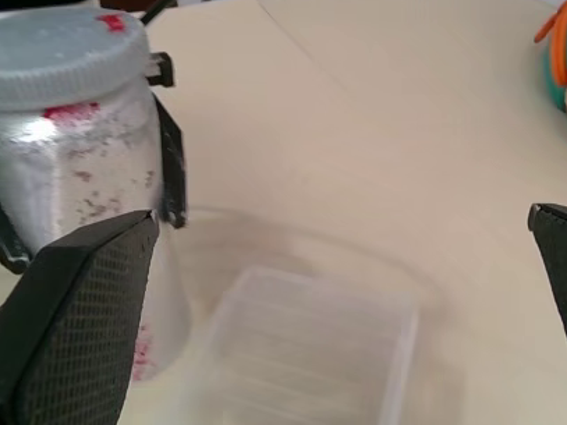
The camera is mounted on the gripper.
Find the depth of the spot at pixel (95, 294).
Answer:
roughly 7.5 cm
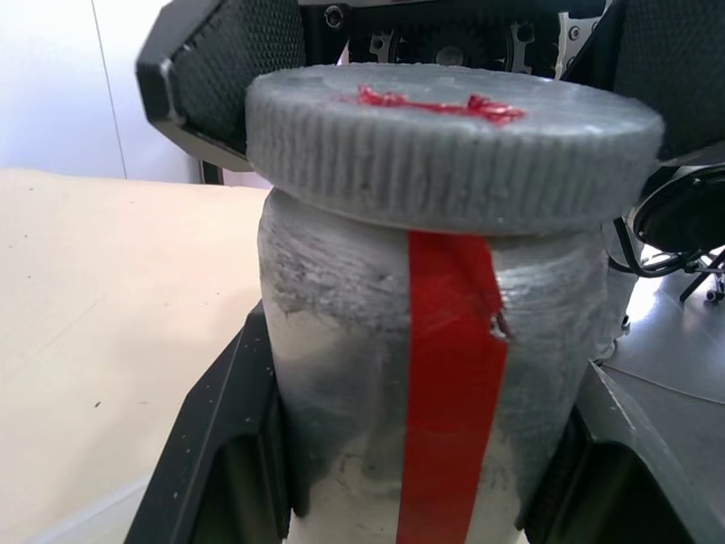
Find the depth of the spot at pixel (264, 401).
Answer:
roughly 6.0 cm
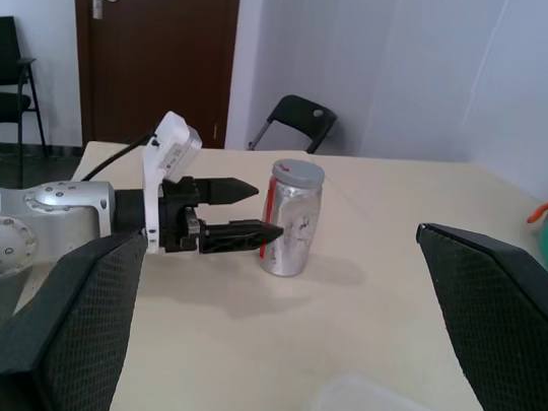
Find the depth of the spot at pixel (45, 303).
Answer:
roughly 6.2 cm
